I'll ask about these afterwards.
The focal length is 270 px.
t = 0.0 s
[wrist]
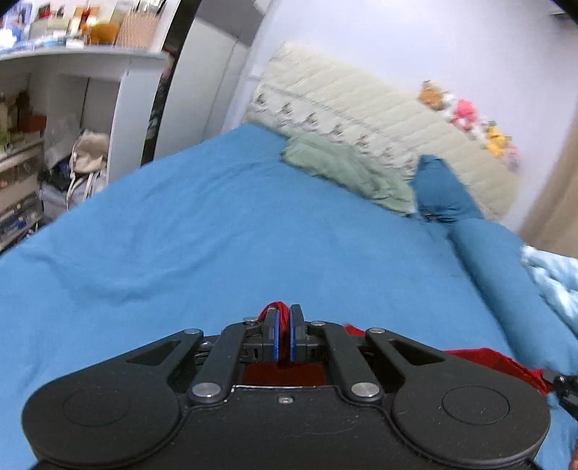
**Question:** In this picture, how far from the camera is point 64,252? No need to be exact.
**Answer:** 284mm

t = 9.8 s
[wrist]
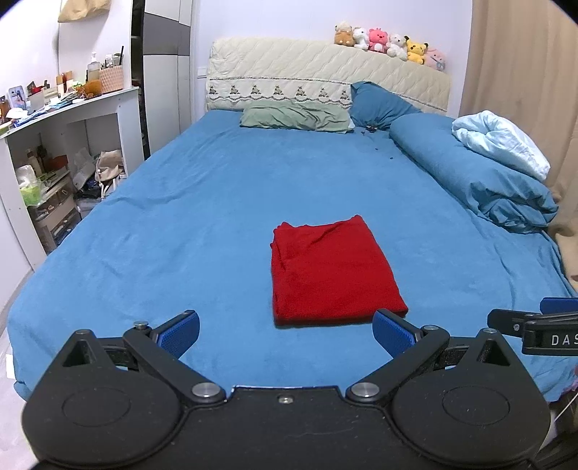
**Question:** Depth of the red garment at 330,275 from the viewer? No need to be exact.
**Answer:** 469mm

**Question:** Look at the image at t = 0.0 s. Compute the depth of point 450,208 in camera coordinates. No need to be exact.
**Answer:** 1226mm

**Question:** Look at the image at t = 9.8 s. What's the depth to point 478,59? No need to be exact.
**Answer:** 940mm

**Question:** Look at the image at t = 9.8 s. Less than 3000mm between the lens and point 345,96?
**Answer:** Yes

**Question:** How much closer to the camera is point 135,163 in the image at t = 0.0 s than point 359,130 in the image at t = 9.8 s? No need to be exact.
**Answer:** 704mm

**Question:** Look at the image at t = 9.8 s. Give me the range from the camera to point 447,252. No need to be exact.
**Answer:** 578mm

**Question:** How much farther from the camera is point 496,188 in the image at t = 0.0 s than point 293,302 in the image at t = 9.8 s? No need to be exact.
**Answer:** 879mm

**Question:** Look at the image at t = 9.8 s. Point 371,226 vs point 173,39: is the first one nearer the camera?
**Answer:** Yes

